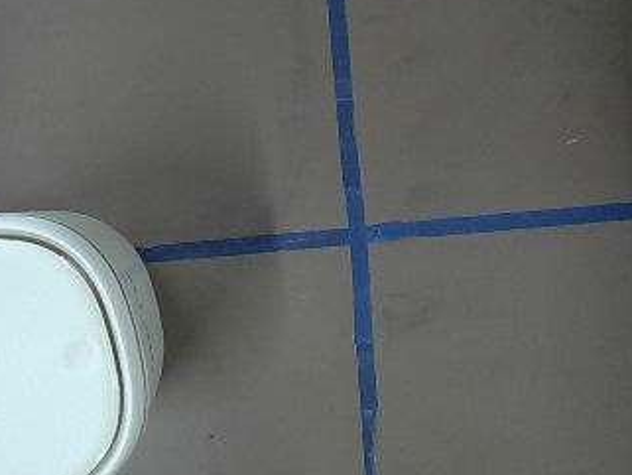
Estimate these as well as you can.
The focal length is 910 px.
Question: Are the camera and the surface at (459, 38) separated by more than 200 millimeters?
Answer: Yes

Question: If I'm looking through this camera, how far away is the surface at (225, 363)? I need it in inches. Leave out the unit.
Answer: 20.2

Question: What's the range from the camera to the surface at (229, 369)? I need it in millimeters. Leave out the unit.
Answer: 513

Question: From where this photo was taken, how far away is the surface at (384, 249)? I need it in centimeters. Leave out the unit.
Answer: 51.1

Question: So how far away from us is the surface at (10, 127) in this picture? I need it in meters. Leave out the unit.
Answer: 0.497

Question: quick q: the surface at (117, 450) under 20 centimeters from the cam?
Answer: No

